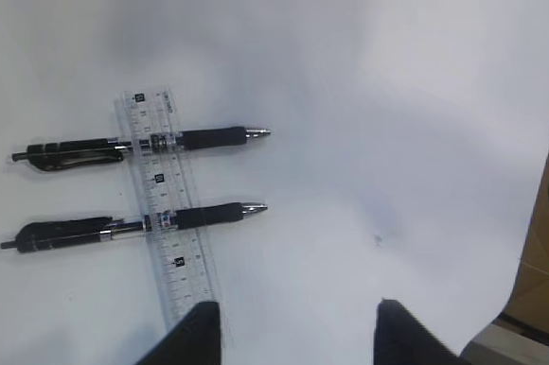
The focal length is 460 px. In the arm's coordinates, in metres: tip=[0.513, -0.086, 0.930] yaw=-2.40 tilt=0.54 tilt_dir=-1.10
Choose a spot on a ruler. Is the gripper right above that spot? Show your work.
Ruler: pixel (168, 213)
Where the gripper would land: (251, 304)
Error right in the image: about -0.050 m
Error up in the image: about 0.053 m
Image right, in the arm's axes = (cos(yaw), sin(yaw)) = (cos(-2.40), sin(-2.40)) = (-0.737, -0.675)
Image up, in the arm's axes = (-sin(yaw), cos(yaw)) = (0.675, -0.737)
Move = error right * image right + error up * image up = -0.050 * (-0.737, -0.675) + 0.053 * (0.675, -0.737) = (0.073, -0.005) m
Target = tip + move = (0.513, -0.086) + (0.073, -0.005) = (0.586, -0.091) m
Distance to move = sqrt(0.073^2 + (-0.005)^2) = 0.073 m
Lined up (within 0.02 m)? 0.073 >= 0.02, so no
